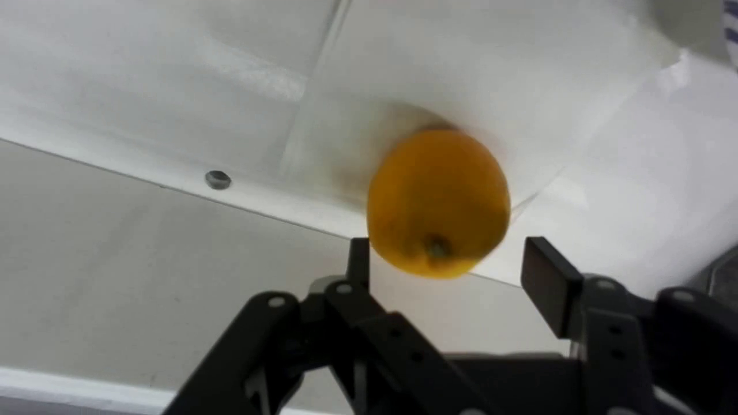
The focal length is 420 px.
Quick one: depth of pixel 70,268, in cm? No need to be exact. 17 cm
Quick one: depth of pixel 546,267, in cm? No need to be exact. 14 cm
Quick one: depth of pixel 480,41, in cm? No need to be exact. 17 cm
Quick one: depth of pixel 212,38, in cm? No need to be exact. 16 cm
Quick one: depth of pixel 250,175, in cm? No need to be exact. 21 cm
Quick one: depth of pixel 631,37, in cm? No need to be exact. 16 cm
